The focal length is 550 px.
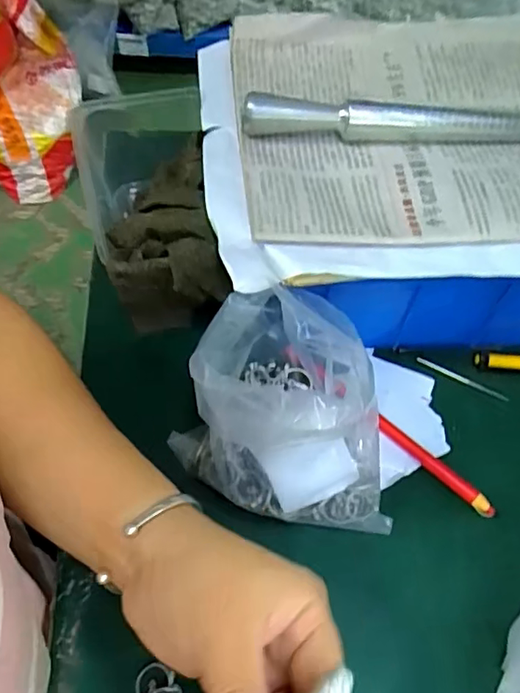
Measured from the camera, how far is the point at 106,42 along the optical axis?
173.0 cm

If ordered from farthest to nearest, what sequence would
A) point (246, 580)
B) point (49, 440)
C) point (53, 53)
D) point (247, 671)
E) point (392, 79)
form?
point (53, 53), point (392, 79), point (49, 440), point (246, 580), point (247, 671)

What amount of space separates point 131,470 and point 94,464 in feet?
0.06

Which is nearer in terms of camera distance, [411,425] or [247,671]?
[247,671]

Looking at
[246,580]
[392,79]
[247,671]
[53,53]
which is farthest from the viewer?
[53,53]

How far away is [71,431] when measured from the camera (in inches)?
10.25

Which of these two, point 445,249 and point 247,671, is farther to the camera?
point 445,249

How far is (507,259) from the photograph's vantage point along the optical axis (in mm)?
315

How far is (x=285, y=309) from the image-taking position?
0.987ft

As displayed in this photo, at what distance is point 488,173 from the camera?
340 mm

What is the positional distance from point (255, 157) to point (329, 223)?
0.07m

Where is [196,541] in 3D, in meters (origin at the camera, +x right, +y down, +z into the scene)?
(-0.026, 0.082, 0.216)

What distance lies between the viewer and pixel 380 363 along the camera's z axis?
0.39m

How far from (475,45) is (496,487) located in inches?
11.29

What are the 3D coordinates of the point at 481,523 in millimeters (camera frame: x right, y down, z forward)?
(135, 110, 323)

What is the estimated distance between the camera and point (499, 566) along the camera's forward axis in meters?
0.31

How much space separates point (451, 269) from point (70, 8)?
1811 mm

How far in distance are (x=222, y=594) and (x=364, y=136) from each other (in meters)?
0.28

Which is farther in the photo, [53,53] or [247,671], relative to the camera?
[53,53]

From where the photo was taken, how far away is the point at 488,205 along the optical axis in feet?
1.07

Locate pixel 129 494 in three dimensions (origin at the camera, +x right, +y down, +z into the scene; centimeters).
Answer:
(-5.9, 6.9, 23.8)

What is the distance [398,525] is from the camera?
32.0 centimetres

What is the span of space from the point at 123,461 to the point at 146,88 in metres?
1.77
